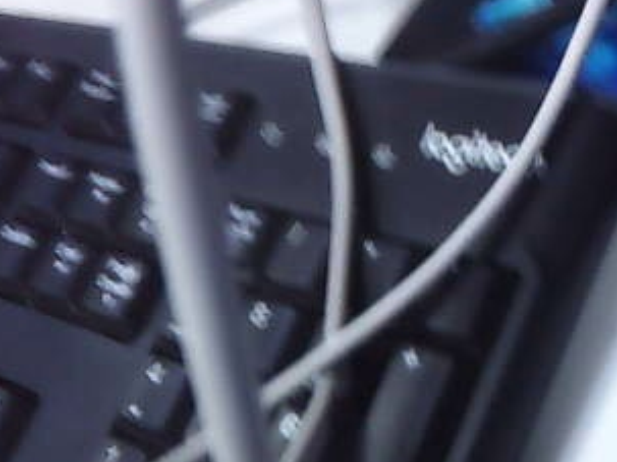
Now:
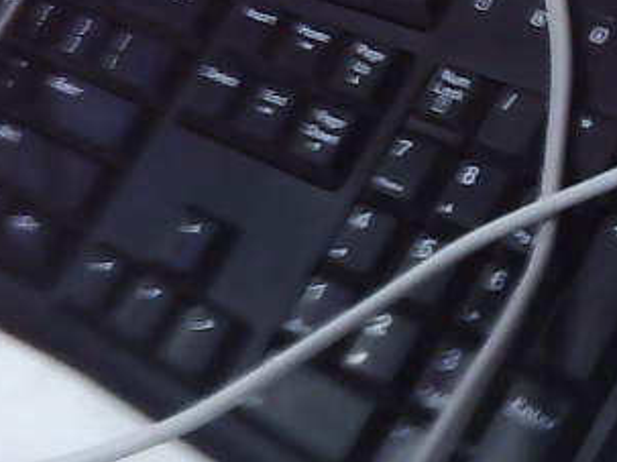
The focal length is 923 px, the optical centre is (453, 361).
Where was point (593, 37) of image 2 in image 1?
[376, 158]
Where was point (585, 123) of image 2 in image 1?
[368, 247]
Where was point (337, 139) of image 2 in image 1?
[127, 288]
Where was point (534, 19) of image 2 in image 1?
[318, 145]
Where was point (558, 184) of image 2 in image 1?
[344, 315]
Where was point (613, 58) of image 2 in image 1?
[396, 176]
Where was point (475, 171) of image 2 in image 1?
[264, 309]
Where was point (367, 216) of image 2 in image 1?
[157, 368]
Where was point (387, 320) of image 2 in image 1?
out of view
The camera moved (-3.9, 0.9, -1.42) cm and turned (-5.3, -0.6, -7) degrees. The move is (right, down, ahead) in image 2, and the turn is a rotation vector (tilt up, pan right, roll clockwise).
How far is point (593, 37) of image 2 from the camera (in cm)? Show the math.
In image 1: (376, 158)
Lens distortion: small
Without the rotation = (376, 158) rotated by (5.3, 0.6, 7) degrees = (415, 59)
Shift in x = 415 - 593 = -178 px
Pixels from centre = 415 - 453 = -38 px
Depth = (focal length * move right - pixels from centre * move ahead) / shift = (923 * (-3.9) - (-38) * (-1.42)) / (-178) = (-3599.7 - 53.96) / (-178) = -3653.66 / (-178) = 20.5 cm
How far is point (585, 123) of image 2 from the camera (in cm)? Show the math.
In image 1: (368, 247)
Lens distortion: small
Without the rotation = (368, 247) rotated by (5.3, 0.6, 7) degrees = (396, 150)
Shift in x = 396 - 585 = -189 px
Pixels from centre = 396 - 453 = -57 px
Depth = (focal length * move right - pixels from centre * move ahead) / shift = (923 * (-3.9) - (-57) * (-1.42)) / (-189) = (-3599.7 - 80.94) / (-189) = -3680.64 / (-189) = 19.5 cm
